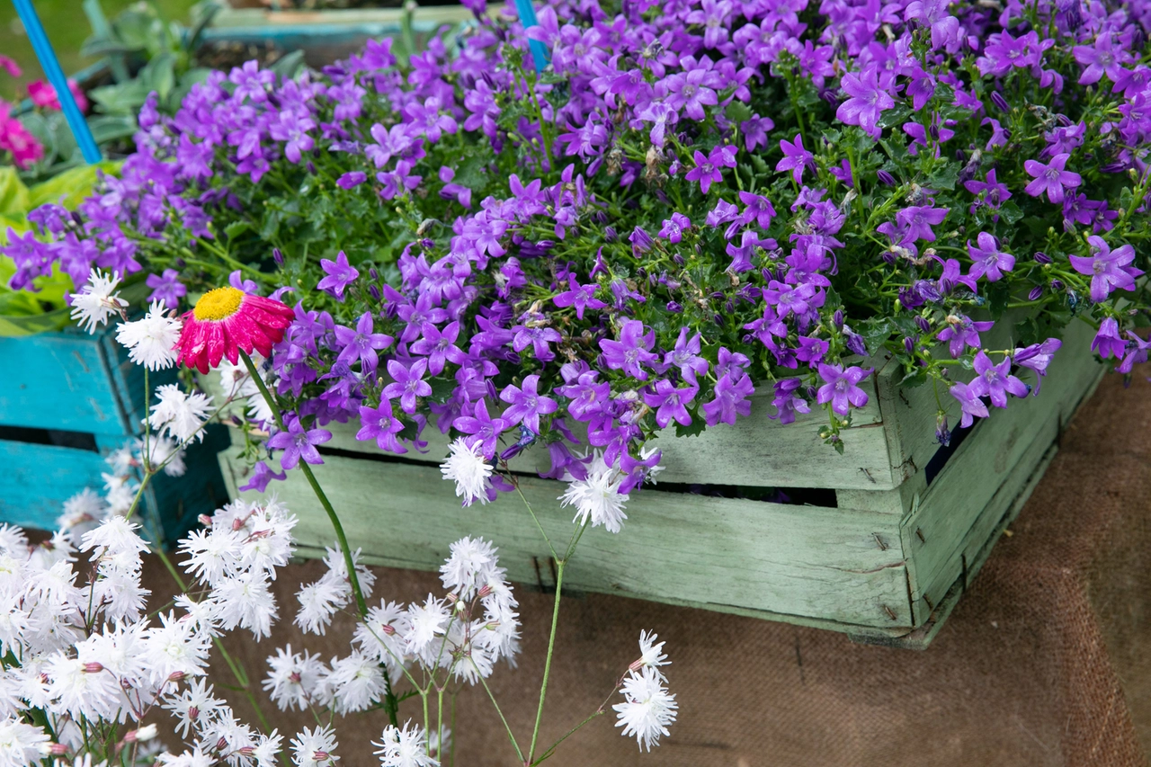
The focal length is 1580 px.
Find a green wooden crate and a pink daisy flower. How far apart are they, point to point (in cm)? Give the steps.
Green wooden crate: at (739, 544), depth ≈ 70.2 cm
Pink daisy flower: at (230, 327), depth ≈ 64.4 cm
Offset across the image ≈ 23.4 cm
Depth offset = 70.2 − 64.4 = 5.8 cm
Straight-line distance = √(offset across the image² + depth offset²) = √(23.4² + 5.8²) = 24.1 cm
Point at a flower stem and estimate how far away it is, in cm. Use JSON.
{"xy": [336, 525], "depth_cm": 67.2}
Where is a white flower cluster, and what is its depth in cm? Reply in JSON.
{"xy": [646, 696], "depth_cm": 63.0}
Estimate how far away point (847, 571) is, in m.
0.683
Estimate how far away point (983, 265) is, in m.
0.650
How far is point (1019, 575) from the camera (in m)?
0.745
